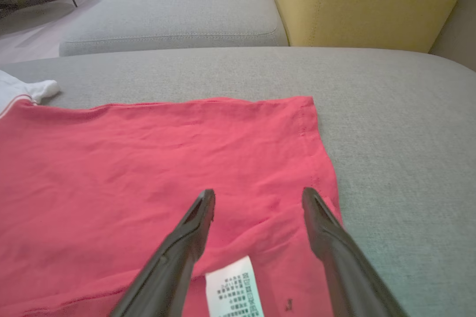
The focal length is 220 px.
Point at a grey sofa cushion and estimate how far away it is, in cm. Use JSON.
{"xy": [124, 25], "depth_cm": 49.1}
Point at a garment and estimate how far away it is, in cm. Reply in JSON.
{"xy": [90, 176], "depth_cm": 16.2}
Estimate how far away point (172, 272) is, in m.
0.065
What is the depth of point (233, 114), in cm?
21.2
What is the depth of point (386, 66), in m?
0.309
